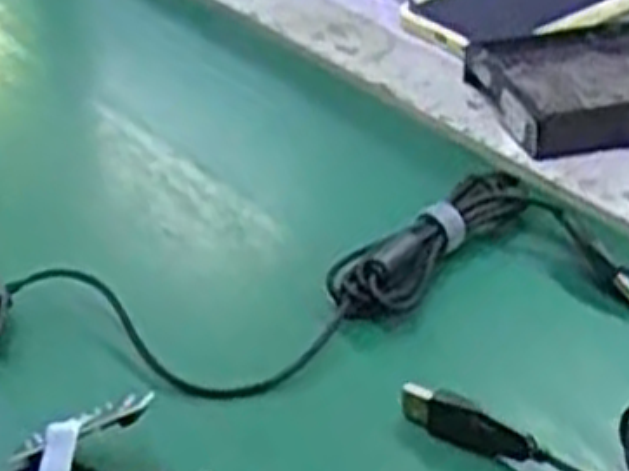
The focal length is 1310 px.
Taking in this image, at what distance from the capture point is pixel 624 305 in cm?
53.1

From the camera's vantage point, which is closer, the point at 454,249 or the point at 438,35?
the point at 454,249

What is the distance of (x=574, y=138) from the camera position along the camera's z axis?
0.629m

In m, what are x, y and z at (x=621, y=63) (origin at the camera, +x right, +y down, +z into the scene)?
(0.158, -0.088, 0.694)

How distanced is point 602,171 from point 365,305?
160mm

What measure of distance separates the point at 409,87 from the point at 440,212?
0.497 ft

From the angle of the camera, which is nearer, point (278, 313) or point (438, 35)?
point (278, 313)

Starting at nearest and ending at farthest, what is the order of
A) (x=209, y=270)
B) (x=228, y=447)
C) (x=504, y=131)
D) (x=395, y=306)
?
(x=228, y=447) → (x=395, y=306) → (x=209, y=270) → (x=504, y=131)

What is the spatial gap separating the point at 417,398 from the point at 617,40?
1.029 ft

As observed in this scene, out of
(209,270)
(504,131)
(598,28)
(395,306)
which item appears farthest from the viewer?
(598,28)

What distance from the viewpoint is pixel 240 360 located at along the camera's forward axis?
1.937 ft

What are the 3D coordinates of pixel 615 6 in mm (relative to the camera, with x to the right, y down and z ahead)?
(168, -128, 753)

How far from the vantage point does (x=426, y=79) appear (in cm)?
70.0

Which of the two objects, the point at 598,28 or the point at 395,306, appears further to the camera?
the point at 598,28

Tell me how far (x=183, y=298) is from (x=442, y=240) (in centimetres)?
12.1

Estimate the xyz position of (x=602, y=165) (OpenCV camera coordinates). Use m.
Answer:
(0.134, -0.032, 0.626)

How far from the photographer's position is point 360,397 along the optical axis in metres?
0.486

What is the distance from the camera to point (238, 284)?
588 mm

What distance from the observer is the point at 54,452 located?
43.5 centimetres

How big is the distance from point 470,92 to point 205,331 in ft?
0.640

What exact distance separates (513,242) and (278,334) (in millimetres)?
111

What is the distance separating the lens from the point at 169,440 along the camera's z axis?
472 mm

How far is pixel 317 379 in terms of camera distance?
49.4cm
